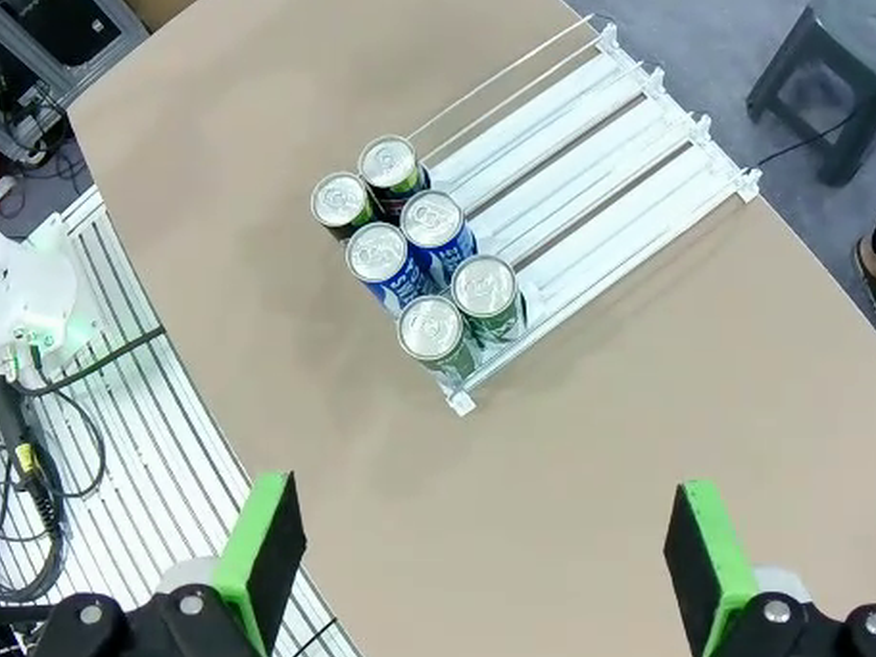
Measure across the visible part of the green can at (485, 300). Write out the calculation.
Actual size ≈ 4.8 cm
Opposite edges: (460, 308), (519, 290)
Size in pixels = √((519 - 460)² + (308 - 290)²) = 62 px
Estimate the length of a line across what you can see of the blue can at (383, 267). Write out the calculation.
Actual size ≈ 4.7 cm
Opposite edges: (363, 282), (411, 249)
Size in pixels = √((411 - 363)² + (282 - 249)²) = 58 px
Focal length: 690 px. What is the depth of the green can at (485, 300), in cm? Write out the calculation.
Depth = focal length × actual size / size in pixels = 690 × 4.8 / 62 = 53.4 cm
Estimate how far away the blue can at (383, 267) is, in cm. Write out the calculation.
Depth = focal length × actual size / size in pixels = 690 × 4.7 / 58 = 55.9 cm
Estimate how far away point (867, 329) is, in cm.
62.2
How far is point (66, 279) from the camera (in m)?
0.888
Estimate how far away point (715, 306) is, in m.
0.652
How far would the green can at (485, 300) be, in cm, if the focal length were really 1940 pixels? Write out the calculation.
Depth = focal length × actual size / size in pixels = 1940 × 4.8 / 62 = 150.2 cm
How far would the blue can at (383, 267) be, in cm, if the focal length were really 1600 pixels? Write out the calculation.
Depth = focal length × actual size / size in pixels = 1600 × 4.7 / 58 = 129.7 cm
